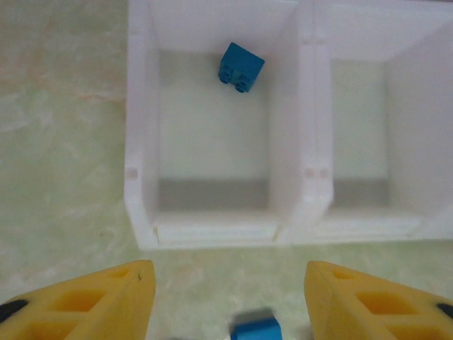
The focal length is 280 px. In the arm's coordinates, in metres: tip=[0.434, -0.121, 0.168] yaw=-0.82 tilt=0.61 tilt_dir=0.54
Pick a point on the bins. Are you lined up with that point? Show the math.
Bins: at (212, 231)
Where the gripper would land if lowered straight down: (209, 223)
Offset right in the picture ~ 0.003 m
Offset up in the picture ~ -0.006 m
Picture right, in the arm's axes = (cos(yaw), sin(yaw)) = (cos(-0.82), sin(-0.82)) = (0.682, -0.731)
Picture up, in the arm's axes = (-sin(yaw), cos(yaw)) = (0.731, 0.682)
Move = offset right * picture right + offset up * picture up = 0.003 * (0.682, -0.731) + (-0.006) * (0.731, 0.682) = (-0.002, -0.006) m
Goal = tip + move = (0.434, -0.121) + (-0.002, -0.006) = (0.432, -0.127) m
Distance to move = sqrt((-0.002)**2 + (-0.006)**2) = 0.006 m
Lined up (within 0.02 m)? 0.006 < 0.02, so yes
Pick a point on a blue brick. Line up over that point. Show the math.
Blue brick: at (255, 330)
Where the gripper would land if lowered straight down: (209, 223)
Offset right in the picture ~ 0.042 m
Offset up in the picture ~ -0.094 m
Picture right, in the arm's axes = (cos(yaw), sin(yaw)) = (cos(-0.82), sin(-0.82)) = (0.682, -0.731)
Picture up, in the arm's axes = (-sin(yaw), cos(yaw)) = (0.731, 0.682)
Move = offset right * picture right + offset up * picture up = 0.042 * (0.682, -0.731) + (-0.094) * (0.731, 0.682) = (-0.040, -0.095) m
Goal = tip + move = (0.434, -0.121) + (-0.040, -0.095) = (0.394, -0.216) m
Distance to move = sqrt((-0.040)**2 + (-0.095)**2) = 0.103 m
Lined up to begin with (within 0.02 m)? 0.103 >= 0.02, so no
